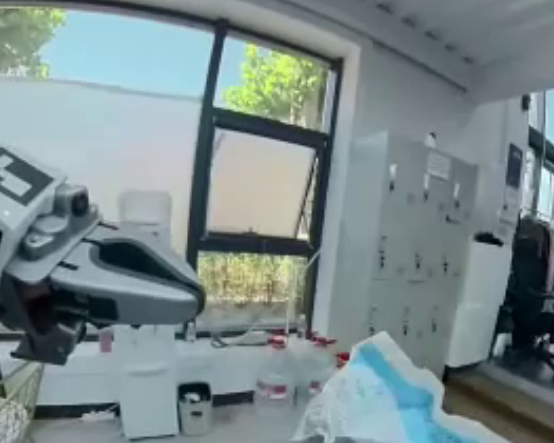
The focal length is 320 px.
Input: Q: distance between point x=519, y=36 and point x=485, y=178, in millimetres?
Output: About 1596 mm
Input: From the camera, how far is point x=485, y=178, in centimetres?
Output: About 327 cm
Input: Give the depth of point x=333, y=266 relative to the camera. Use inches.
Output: About 105 in
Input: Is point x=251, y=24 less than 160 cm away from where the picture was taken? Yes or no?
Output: No
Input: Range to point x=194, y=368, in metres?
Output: About 2.25 m
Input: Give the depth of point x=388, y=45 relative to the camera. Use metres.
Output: About 2.70 m
